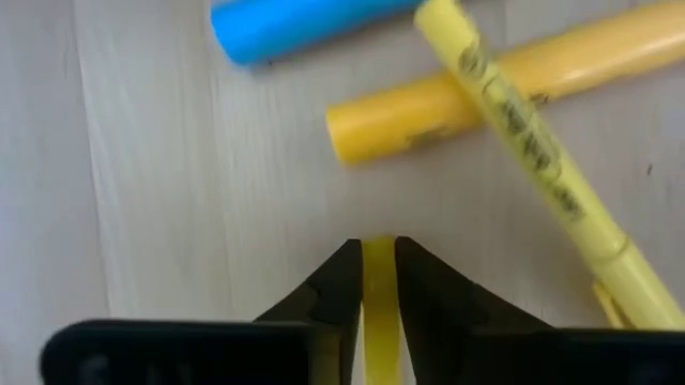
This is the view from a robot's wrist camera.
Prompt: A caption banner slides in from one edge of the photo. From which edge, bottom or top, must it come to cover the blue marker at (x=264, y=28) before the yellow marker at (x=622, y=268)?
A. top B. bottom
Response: A. top

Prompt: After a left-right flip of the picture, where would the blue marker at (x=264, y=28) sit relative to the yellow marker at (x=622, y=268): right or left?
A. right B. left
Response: A. right

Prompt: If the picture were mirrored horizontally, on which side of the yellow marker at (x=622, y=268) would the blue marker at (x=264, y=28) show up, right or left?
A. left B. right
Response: B. right

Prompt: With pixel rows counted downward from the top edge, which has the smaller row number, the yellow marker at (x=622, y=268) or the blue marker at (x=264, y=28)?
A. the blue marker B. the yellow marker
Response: A. the blue marker

